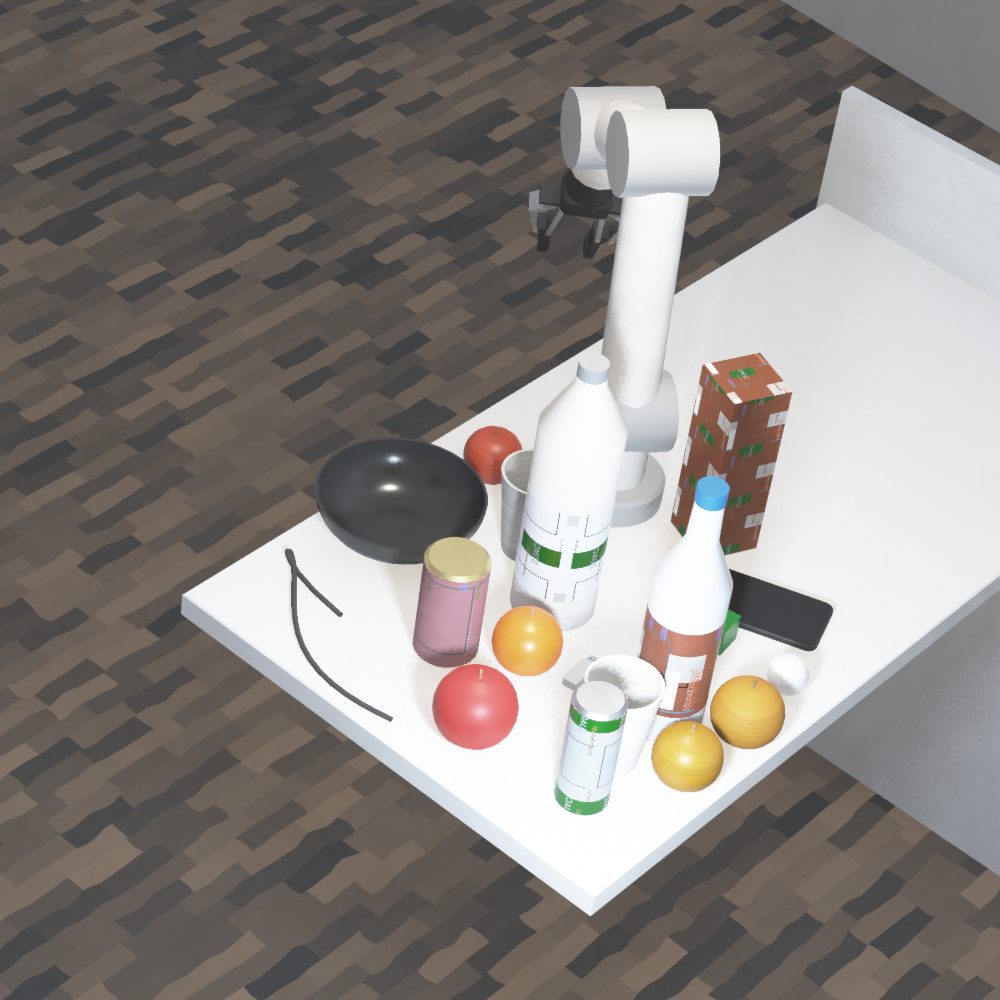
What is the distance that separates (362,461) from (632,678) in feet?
1.44

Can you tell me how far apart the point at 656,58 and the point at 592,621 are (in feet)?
8.61

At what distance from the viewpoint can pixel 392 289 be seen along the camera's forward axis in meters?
4.79

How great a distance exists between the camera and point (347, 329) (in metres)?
4.70

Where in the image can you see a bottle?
(689,611)

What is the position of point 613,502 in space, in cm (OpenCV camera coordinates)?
(11.2, 0.2, 290.3)

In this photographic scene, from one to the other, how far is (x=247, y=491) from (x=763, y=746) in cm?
164.6

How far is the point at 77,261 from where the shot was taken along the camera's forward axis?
15.583ft

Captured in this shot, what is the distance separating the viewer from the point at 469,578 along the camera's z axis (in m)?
2.84

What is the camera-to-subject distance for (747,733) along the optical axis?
284.0 centimetres

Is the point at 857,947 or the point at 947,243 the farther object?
the point at 857,947

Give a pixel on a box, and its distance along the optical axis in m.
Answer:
[734,444], 2.991 m

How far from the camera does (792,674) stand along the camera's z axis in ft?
9.57

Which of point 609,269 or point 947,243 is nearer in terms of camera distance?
point 947,243

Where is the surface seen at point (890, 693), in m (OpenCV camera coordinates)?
(0.522, 0.259, 3.933)

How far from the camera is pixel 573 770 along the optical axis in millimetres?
2747

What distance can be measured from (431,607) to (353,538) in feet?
0.48

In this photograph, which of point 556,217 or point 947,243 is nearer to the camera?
point 556,217

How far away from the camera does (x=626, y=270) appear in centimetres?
295.4
